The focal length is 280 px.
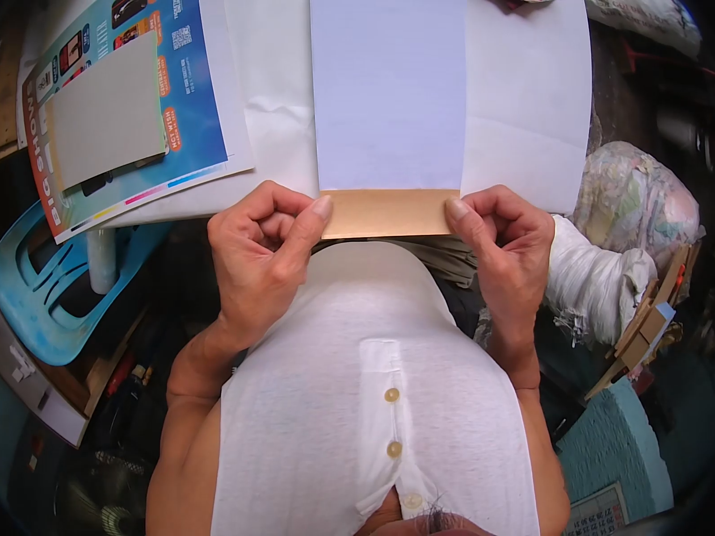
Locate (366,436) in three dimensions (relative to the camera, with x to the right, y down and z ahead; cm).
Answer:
(0.8, 11.6, 16.3)

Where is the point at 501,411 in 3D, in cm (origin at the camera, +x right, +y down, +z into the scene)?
(12.4, 12.3, 18.8)

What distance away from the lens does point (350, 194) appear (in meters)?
0.192

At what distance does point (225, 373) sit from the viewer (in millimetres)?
251

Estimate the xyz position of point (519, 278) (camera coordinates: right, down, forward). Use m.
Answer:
(0.118, 0.008, 0.174)

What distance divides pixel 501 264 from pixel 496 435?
135 mm

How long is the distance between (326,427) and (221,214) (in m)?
0.164

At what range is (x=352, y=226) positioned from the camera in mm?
198

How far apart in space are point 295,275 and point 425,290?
0.239 m

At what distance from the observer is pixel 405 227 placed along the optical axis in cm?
20.2

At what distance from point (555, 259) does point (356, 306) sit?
1.207 metres

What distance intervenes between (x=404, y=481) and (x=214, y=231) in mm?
207

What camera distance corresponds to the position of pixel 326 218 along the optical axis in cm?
18.6

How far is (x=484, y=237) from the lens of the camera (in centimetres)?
18.2

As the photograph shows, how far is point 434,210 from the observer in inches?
7.93

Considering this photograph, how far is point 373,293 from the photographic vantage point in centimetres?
31.1

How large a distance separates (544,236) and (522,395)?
24.2cm

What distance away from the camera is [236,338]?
0.651 feet
